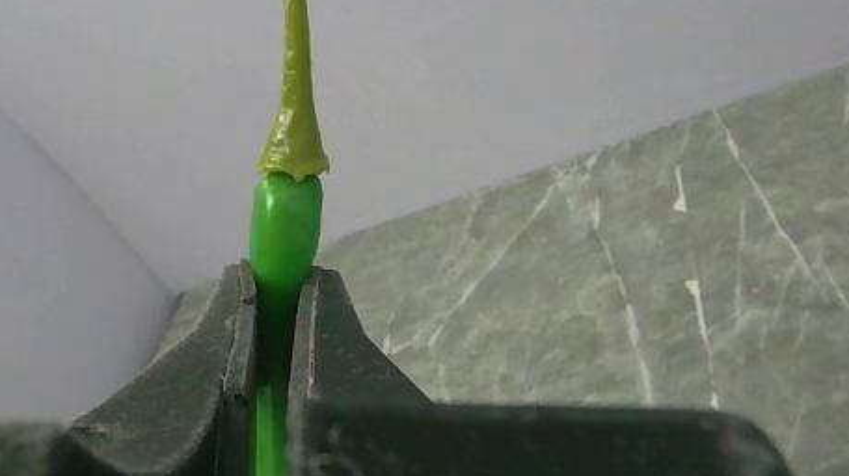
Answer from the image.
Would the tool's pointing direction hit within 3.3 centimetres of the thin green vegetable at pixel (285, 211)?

yes

